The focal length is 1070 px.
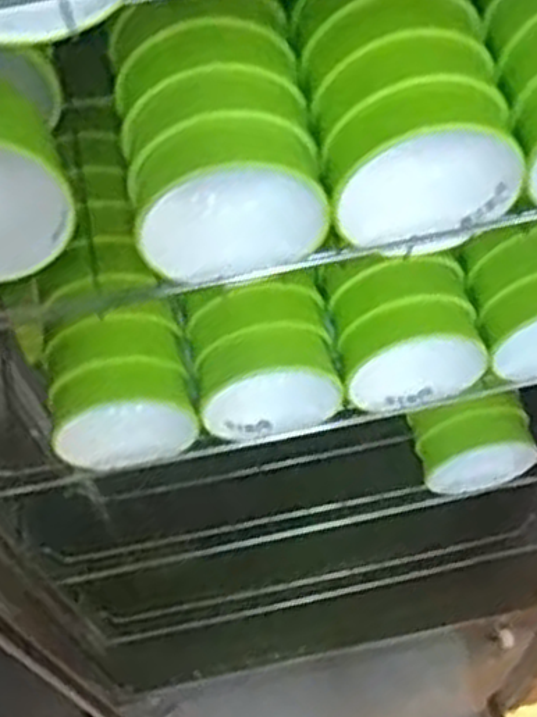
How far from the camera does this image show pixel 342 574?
1.293 meters

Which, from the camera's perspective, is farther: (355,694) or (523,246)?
(355,694)

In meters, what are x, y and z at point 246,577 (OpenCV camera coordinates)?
(-0.026, 0.264, 1.272)

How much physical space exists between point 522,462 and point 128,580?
1.582 ft

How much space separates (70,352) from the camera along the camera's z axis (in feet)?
2.735

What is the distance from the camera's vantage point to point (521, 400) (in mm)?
1042

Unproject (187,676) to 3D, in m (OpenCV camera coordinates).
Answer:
(-0.108, 0.420, 1.383)

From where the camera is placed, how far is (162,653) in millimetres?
1320

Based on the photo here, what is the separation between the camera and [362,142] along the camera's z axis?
2.030ft

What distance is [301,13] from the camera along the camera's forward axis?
0.687 metres

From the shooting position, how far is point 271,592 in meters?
1.288

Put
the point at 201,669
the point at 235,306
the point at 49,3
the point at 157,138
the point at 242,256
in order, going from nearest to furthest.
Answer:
1. the point at 49,3
2. the point at 157,138
3. the point at 242,256
4. the point at 235,306
5. the point at 201,669

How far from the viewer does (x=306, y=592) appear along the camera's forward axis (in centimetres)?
129.2

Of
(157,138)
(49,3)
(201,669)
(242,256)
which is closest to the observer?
(49,3)

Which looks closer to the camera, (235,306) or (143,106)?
(143,106)

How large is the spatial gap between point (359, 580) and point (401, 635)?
220 mm

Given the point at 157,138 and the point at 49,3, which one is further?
the point at 157,138

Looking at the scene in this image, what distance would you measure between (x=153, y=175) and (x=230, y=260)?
86 millimetres

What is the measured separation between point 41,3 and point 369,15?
0.848ft

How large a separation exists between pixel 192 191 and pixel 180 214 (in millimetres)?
16

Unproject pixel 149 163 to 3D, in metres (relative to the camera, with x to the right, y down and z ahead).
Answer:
(-0.065, -0.106, 0.613)

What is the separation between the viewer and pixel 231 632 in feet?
4.371

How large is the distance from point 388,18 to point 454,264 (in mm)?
257
